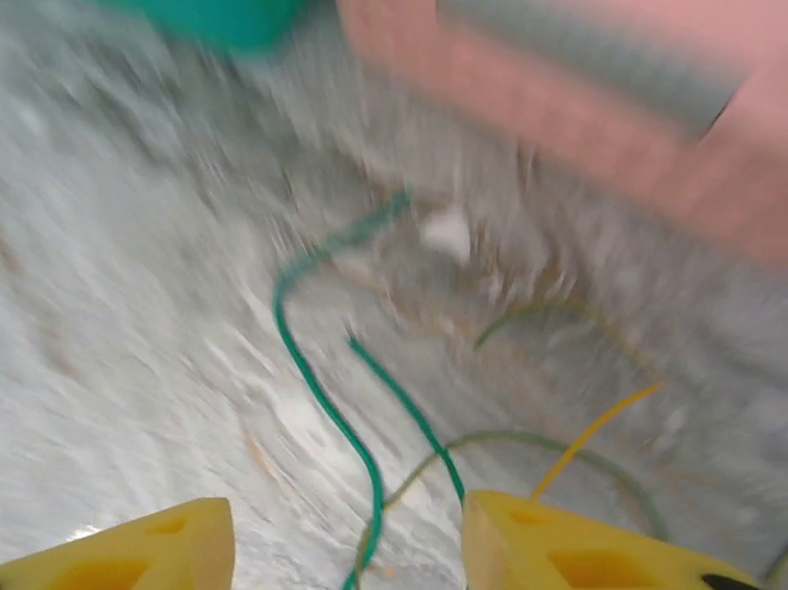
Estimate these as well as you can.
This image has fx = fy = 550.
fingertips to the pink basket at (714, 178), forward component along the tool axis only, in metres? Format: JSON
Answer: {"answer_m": 0.095}
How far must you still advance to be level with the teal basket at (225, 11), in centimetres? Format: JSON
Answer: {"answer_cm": 16.2}
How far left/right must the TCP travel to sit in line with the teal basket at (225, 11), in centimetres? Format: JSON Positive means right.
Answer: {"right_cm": -4.4}
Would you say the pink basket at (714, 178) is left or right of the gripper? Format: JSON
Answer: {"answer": "right"}
